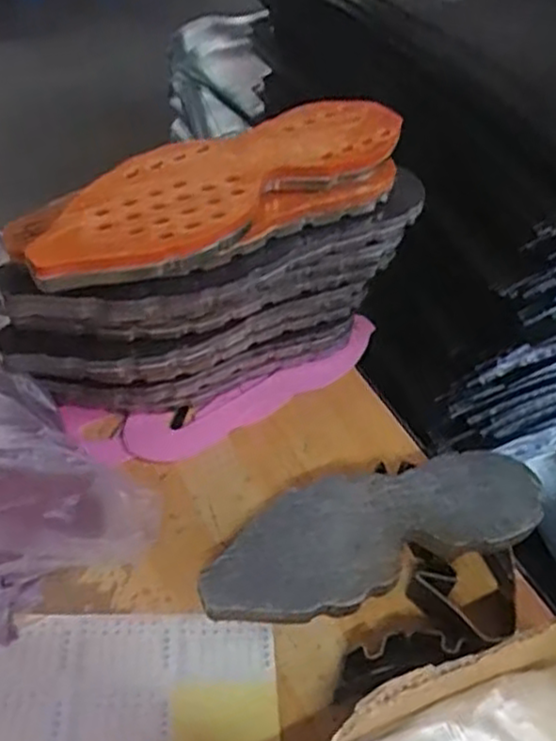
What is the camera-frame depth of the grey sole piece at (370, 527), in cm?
52.4
